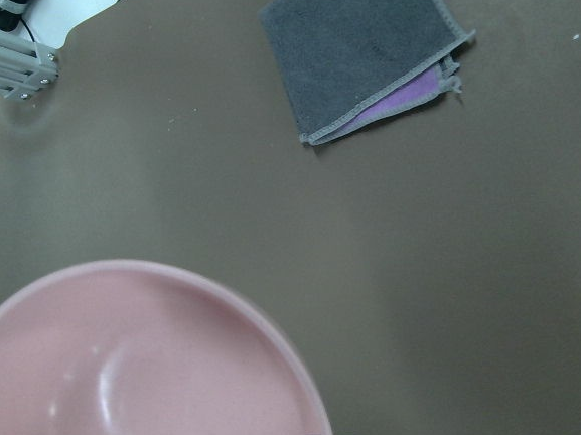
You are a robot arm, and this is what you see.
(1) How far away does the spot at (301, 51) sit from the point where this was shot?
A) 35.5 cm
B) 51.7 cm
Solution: A) 35.5 cm
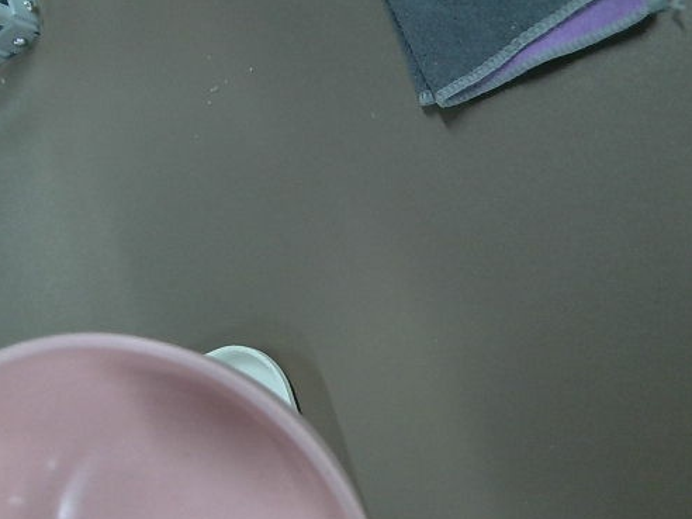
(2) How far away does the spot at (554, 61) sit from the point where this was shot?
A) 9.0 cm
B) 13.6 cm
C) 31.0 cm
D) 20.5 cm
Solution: C) 31.0 cm
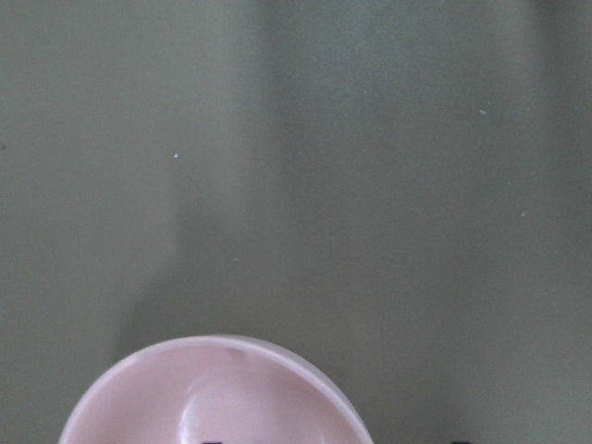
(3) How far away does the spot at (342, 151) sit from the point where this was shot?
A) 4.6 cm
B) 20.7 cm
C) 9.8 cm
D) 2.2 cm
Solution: B) 20.7 cm
